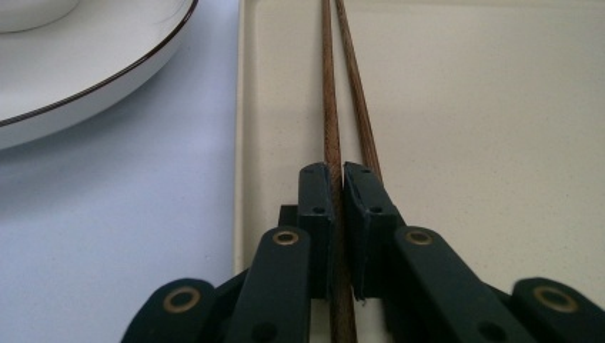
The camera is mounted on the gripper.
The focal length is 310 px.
Please report the distance between the lens and pixel (498, 179). Use centimetres. Tell me briefly.
The range from the camera to pixel (498, 179) is 13.1cm.

From where the camera is, is pixel (47, 277) the more distant one compared to pixel (364, 126)?
no

What's the z-distance of pixel (286, 256) from the camera, in centimetres? Tell me briefly.
The camera is separated from pixel (286, 256) by 6.5cm.

